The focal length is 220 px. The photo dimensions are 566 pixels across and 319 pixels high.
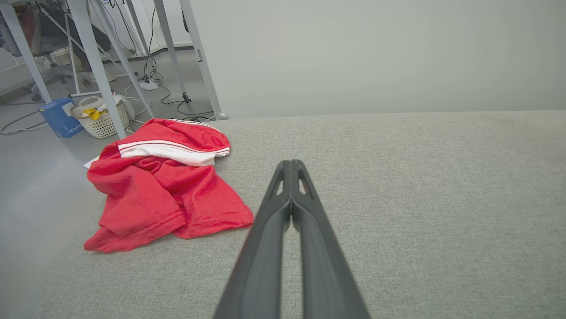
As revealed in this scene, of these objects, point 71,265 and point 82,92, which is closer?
point 71,265

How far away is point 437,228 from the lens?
215 mm

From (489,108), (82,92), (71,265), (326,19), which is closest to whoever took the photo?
(71,265)

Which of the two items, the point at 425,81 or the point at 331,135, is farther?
the point at 425,81

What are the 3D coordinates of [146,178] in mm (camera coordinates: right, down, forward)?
(-157, 29, 244)

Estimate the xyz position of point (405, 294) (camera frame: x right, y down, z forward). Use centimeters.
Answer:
(10.3, 11.9, 17.7)

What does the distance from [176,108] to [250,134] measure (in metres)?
1.078

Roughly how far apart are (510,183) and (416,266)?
0.572ft

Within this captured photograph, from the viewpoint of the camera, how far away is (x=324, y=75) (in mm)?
580

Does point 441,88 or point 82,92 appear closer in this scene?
point 441,88

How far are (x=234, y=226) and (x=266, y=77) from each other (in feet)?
1.558

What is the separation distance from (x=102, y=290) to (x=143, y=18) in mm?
2475

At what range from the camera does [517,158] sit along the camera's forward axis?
11.06 inches

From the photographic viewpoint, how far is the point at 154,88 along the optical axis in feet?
5.112

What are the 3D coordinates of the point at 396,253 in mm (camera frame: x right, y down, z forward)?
(108, 95, 202)

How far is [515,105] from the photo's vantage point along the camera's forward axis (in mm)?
549

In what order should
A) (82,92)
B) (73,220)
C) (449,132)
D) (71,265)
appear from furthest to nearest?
(82,92)
(73,220)
(449,132)
(71,265)

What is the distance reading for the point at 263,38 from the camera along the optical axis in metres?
0.546

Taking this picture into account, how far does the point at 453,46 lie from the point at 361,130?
0.362 m

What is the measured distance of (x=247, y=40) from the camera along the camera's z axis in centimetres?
55.5

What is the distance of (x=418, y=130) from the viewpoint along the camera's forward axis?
352mm

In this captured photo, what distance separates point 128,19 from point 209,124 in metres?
2.046

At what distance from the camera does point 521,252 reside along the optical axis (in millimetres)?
188
